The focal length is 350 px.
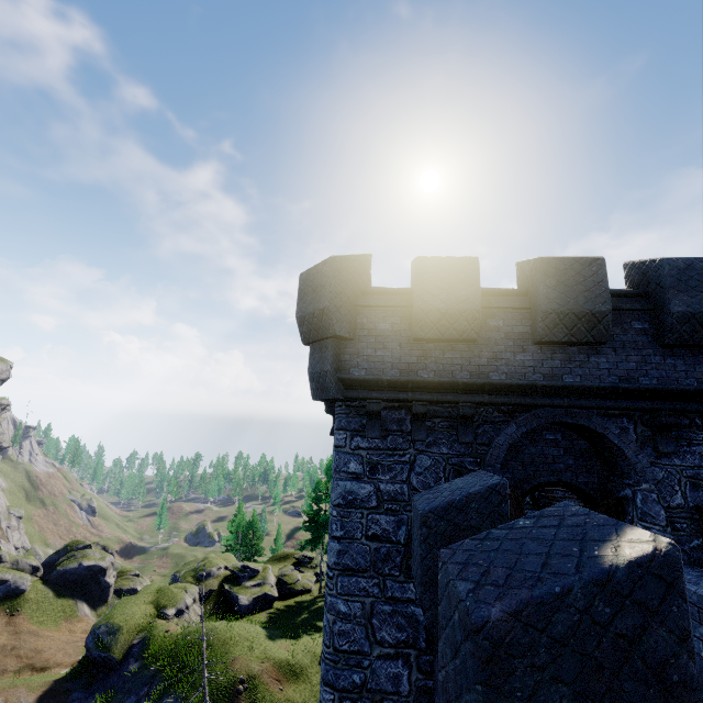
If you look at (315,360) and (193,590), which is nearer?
(315,360)

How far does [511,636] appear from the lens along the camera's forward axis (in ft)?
6.75

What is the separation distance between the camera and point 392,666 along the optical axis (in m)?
6.86

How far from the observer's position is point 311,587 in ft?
109

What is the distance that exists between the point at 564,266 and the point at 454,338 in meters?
2.72

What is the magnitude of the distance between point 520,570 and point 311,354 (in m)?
6.39

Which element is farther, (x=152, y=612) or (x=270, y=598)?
(x=270, y=598)

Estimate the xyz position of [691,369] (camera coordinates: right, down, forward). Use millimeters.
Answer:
(6937, 370, 7172)

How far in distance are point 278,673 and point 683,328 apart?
23445 millimetres

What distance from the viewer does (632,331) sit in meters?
7.45

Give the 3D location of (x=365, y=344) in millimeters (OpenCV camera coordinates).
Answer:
(308, -160, 7875)

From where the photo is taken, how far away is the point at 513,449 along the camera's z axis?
852cm

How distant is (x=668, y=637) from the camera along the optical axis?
6.55 feet

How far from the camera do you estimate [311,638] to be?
21812mm

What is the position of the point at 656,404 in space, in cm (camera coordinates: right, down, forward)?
(619, 108, 714)

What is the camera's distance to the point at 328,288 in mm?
7652

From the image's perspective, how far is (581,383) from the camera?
723 centimetres

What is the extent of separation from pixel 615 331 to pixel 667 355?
107 centimetres

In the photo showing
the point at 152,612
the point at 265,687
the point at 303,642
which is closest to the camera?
the point at 265,687

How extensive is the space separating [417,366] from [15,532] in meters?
96.7

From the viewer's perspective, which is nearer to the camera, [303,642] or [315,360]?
[315,360]

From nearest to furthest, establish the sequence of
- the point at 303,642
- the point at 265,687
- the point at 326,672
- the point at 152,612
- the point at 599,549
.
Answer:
the point at 599,549, the point at 326,672, the point at 265,687, the point at 303,642, the point at 152,612

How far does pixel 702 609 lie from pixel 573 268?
6.11m
